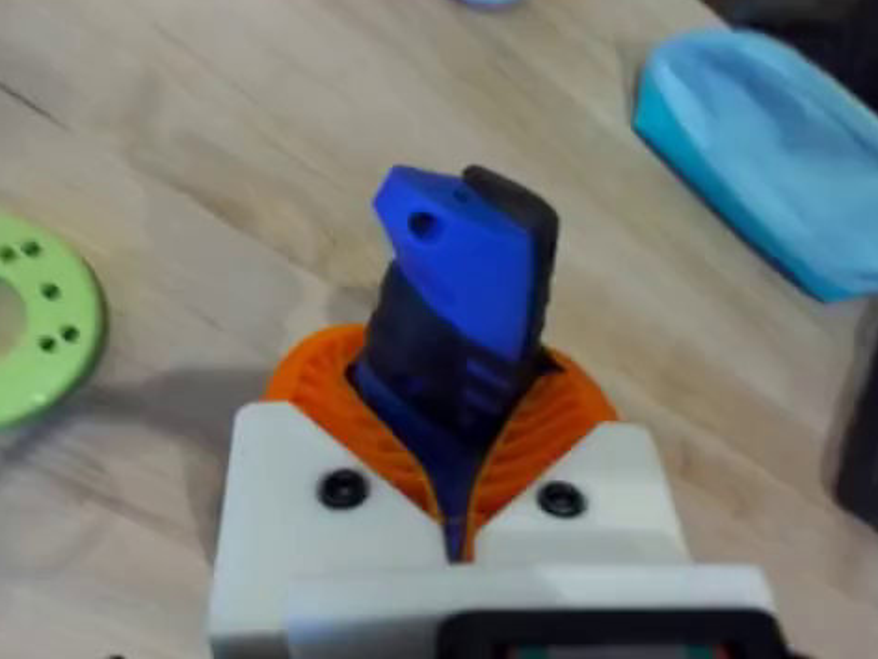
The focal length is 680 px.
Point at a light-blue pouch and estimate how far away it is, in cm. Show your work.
Location: (791, 157)
Edges: (731, 227), (858, 100)
Span in pixels = sqrt((858 - 731)^2 + (227 - 100)^2) = 180 px
Real span: about 10.2 cm
Depth = focal length * real span / span in pixels = 680 * 10.2 / 180 = 38.5 cm
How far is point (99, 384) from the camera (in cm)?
29.4
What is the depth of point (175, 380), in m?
0.306
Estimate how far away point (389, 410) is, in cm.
17.1
